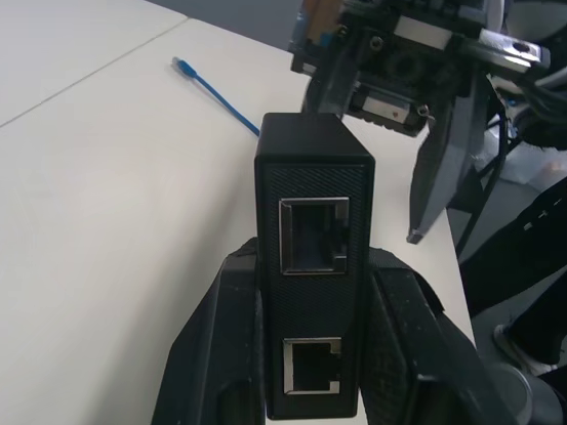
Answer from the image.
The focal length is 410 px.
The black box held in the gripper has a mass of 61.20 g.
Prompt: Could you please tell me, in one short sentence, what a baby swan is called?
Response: A baby swan is called a cygnet.

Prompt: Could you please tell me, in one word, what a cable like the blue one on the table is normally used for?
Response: Connecting

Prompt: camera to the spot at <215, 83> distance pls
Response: approx. 0.471 m

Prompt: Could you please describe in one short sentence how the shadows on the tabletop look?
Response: The shadows on the tabletop are soft and blurry-edged.

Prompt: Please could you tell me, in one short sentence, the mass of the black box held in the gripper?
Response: The black box has a mass of 61.20 g.

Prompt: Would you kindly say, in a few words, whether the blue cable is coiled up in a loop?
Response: No, it isn't coiled.

